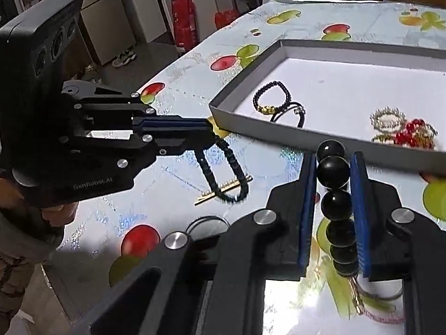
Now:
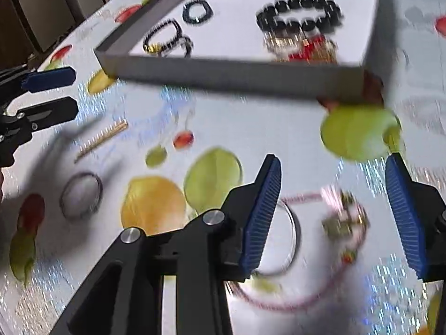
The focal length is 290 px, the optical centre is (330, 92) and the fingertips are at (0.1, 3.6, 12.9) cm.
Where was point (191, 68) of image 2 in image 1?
[308, 136]
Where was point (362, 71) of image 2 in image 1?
out of view
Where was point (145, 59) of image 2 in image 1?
[262, 122]
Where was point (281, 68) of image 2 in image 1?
[392, 149]
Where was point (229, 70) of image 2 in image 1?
[344, 143]
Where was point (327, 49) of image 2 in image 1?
[427, 133]
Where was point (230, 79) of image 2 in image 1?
[345, 150]
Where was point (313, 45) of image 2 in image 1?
[414, 127]
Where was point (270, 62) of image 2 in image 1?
[381, 141]
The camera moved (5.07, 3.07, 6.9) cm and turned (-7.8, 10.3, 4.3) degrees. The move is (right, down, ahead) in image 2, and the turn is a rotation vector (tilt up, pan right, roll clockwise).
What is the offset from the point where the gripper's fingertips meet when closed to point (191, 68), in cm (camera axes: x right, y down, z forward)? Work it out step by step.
Same point in image 1: (308, 136)
Lens distortion: too large to triangulate
Depth by eye ≈ 21.7 cm
Right of the camera ≈ -11.4 cm
Down from the camera ≈ -1.9 cm
Offset = (right, down, depth) - fingertips = (-11.4, -1.9, 21.7) - (0.1, 3.6, 12.9) = (-11.5, -5.5, 8.8) cm
Is that point where the fingertips would close? no
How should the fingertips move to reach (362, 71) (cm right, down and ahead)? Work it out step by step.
Same point in image 1: out of view, so can't triangulate
Depth by eye ≈ 18.9 cm
Right of the camera = (x - centre x) · depth / focal length = (362 - 330) · 18.9 / 290 = 2.1 cm
Down from the camera = (y - centre y) · depth / focal length = (71 - 92) · 18.9 / 290 = -1.4 cm
Offset = (right, down, depth) - fingertips = (2.1, -1.4, 18.9) - (0.1, 3.6, 12.9) = (2.0, -5.0, 6.0) cm
Is that point where the fingertips would close? no
